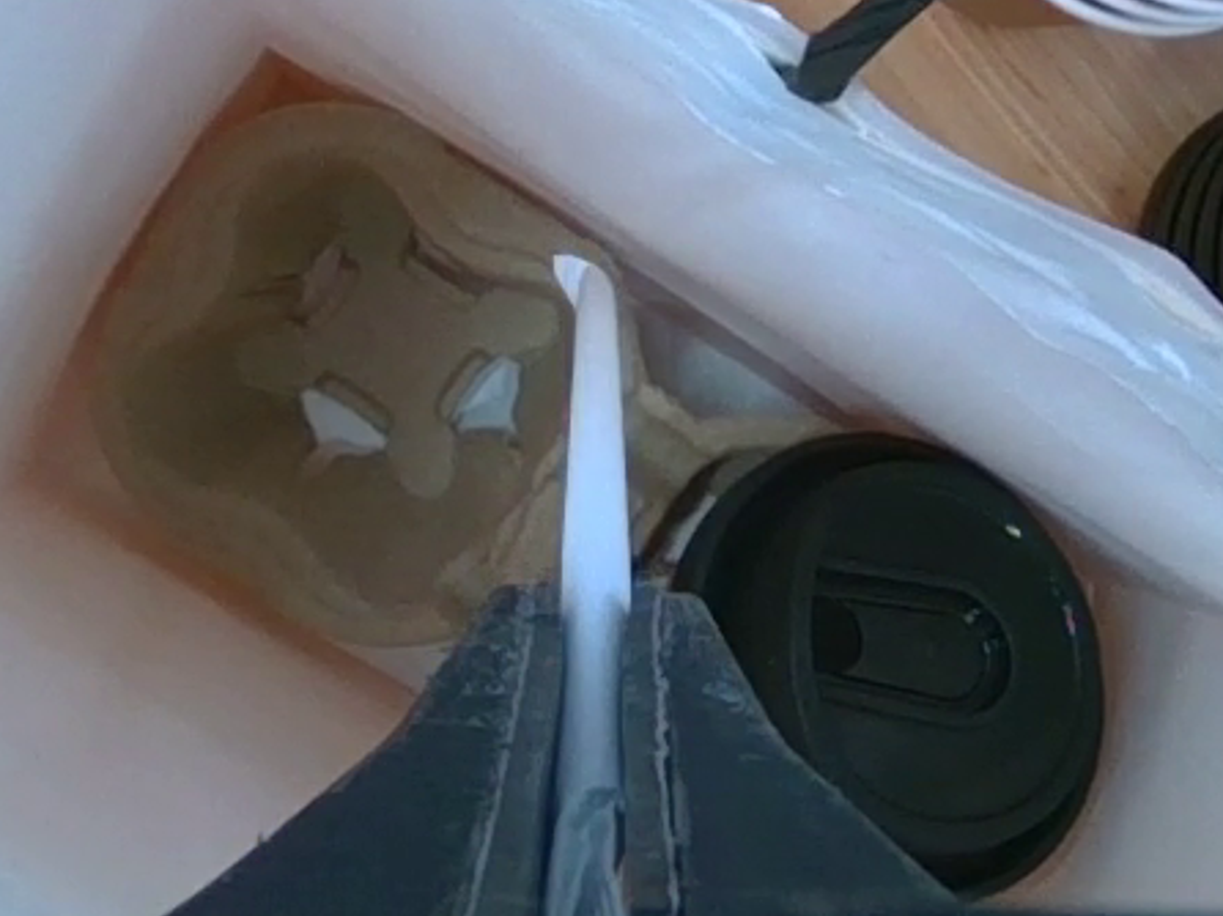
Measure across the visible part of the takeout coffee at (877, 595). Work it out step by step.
Actual size ~ 8.6 cm
Edge pixels: (744, 462), (1081, 799)
Size in the image = sqrt((1081 - 744)**2 + (799 - 462)**2) = 477 px
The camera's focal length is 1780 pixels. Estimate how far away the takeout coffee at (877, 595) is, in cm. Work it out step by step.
Depth = focal length * actual size / size in the image = 1780 * 8.6 / 477 = 32.1 cm
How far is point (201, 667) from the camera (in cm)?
37.0
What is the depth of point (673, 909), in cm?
7.9
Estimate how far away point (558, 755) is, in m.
0.11
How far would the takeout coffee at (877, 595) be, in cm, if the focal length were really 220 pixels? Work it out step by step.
Depth = focal length * actual size / size in the image = 220 * 8.6 / 477 = 4.0 cm
